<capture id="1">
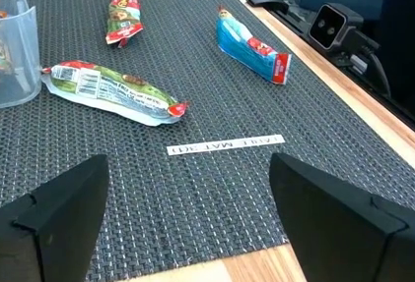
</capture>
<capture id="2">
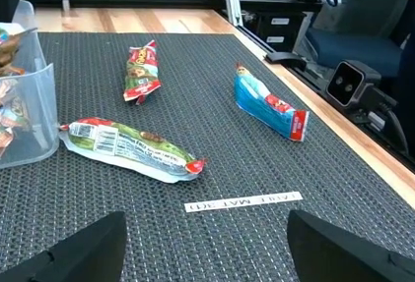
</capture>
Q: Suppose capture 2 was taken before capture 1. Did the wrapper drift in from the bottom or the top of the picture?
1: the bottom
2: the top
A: 1
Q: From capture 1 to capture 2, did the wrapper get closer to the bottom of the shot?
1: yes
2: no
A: 1
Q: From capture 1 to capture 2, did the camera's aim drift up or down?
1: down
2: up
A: 2
